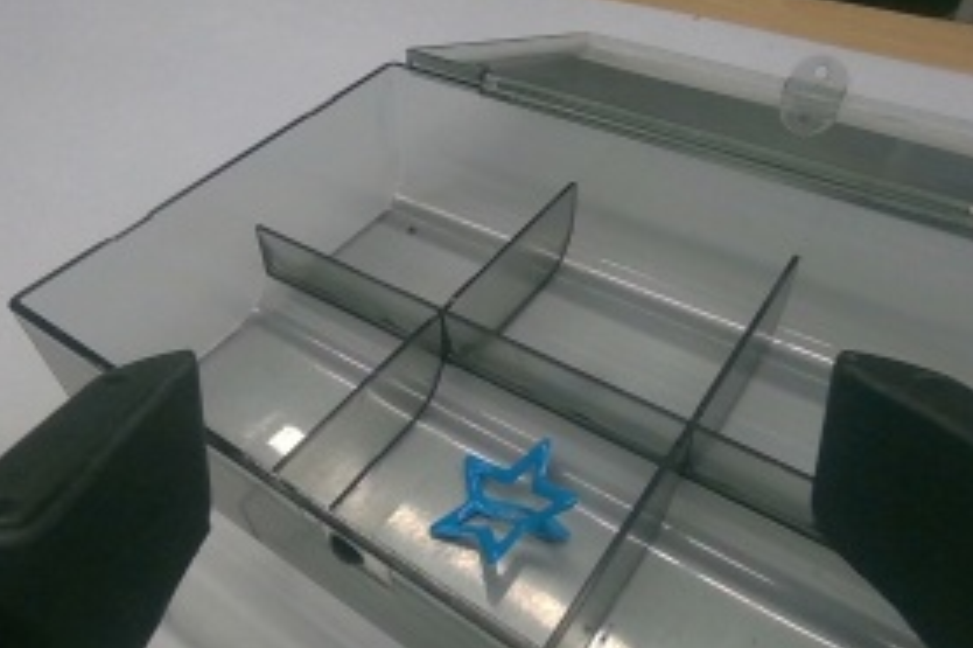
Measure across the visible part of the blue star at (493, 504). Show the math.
Physical size ≈ 2.6 cm
Edges: (436, 523), (556, 485)
Size in pixels = sqrt((556 - 436)^2 + (523 - 485)^2) = 126 px
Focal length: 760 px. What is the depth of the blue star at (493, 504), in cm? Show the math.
Distance from the camera = focal length * physical size / size in pixels = 760 * 2.6 / 126 = 15.7 cm
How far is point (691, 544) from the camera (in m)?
0.150
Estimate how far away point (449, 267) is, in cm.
22.0
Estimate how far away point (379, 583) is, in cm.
11.5
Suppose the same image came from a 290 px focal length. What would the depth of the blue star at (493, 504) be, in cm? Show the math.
Distance from the camera = focal length * physical size / size in pixels = 290 * 2.6 / 126 = 6.0 cm
